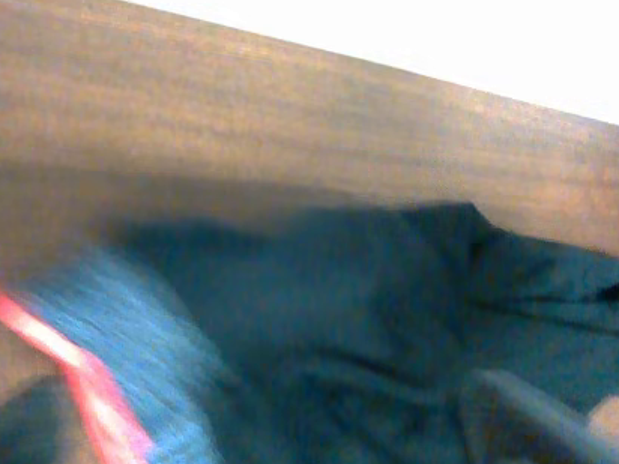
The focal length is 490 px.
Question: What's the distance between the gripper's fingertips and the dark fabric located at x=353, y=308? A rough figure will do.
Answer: The gap is 28 cm.

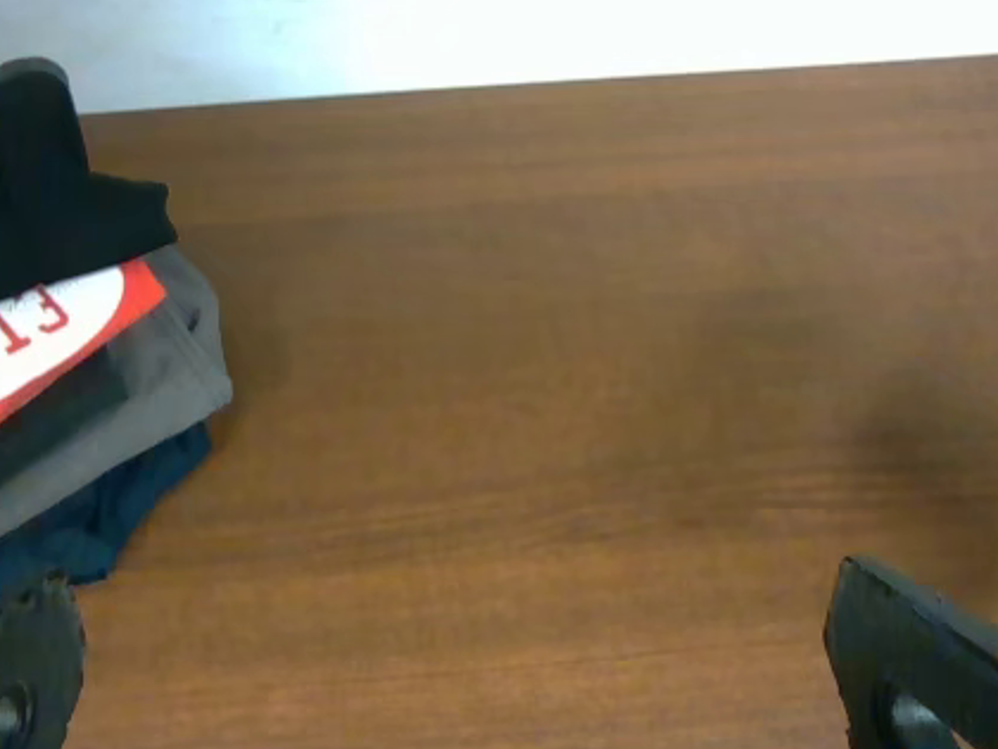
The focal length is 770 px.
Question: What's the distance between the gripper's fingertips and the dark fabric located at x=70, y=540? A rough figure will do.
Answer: The gap is 37 cm.

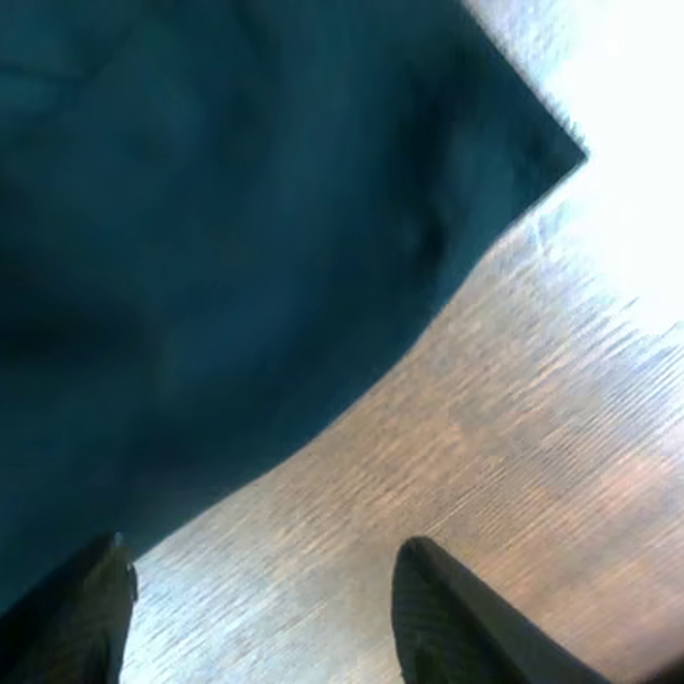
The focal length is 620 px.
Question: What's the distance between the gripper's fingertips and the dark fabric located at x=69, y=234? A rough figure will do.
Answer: The gap is 9 cm.

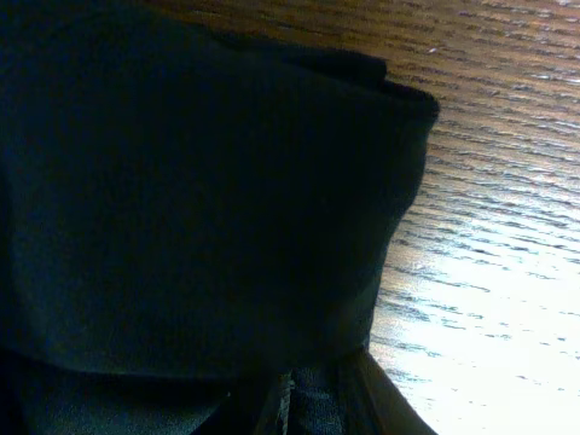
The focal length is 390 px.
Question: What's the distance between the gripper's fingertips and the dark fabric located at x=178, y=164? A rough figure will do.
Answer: The gap is 5 cm.

